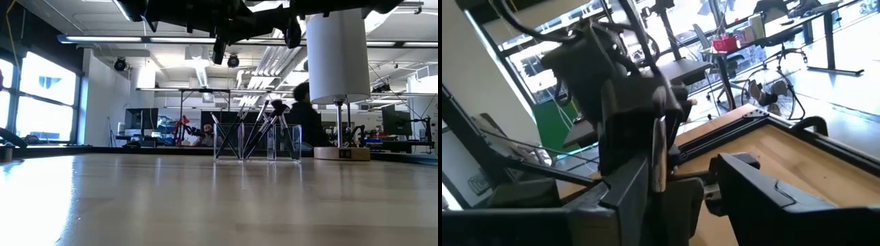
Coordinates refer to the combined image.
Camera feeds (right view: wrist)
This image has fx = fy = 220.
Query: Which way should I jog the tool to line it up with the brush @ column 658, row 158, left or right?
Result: left
